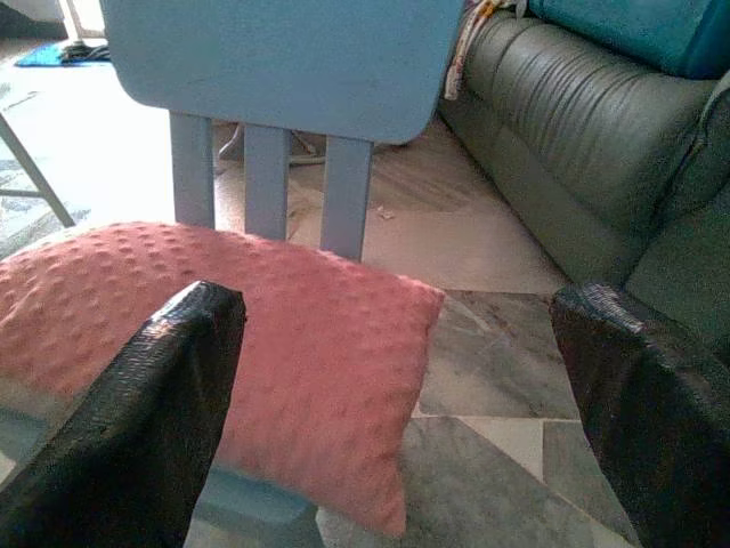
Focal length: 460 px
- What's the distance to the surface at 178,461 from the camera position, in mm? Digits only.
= 70
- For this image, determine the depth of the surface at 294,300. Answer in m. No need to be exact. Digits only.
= 0.38
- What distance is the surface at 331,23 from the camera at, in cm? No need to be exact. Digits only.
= 40
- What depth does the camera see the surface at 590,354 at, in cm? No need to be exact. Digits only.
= 9
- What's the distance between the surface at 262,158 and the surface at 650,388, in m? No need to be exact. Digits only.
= 0.45
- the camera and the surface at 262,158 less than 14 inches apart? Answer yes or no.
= No
